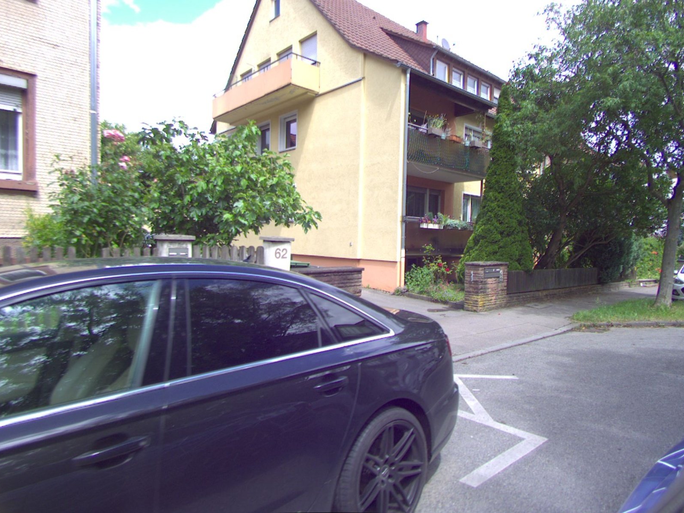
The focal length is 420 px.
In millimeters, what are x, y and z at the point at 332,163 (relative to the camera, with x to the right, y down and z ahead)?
(-331, -3144, 14764)

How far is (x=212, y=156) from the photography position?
8.74 metres

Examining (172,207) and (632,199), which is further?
(632,199)

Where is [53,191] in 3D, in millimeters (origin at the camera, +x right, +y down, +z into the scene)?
(-3873, -838, 5576)

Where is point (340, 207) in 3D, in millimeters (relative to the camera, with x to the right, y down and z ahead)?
(-64, -1632, 14497)

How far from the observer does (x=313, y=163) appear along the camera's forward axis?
15.6 m

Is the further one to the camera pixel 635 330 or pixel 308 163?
pixel 308 163

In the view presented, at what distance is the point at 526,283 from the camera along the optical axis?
1214 cm

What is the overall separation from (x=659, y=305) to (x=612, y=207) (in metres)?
5.58

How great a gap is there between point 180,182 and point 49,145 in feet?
8.72

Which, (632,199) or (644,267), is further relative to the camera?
(644,267)

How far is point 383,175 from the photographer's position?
13.2m

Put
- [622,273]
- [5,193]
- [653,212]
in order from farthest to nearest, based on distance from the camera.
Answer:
[622,273] → [653,212] → [5,193]

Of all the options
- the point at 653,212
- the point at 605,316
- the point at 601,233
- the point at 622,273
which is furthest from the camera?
the point at 622,273

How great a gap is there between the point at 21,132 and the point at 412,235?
390 inches

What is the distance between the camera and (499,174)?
40.8ft

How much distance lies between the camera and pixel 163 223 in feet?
37.8

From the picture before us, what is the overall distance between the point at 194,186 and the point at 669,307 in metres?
11.6

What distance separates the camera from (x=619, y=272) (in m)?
16.4

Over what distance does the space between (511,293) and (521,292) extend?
66 cm

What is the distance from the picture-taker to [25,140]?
6.68 meters

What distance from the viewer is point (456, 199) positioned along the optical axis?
17491 mm

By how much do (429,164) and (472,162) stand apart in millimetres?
2320
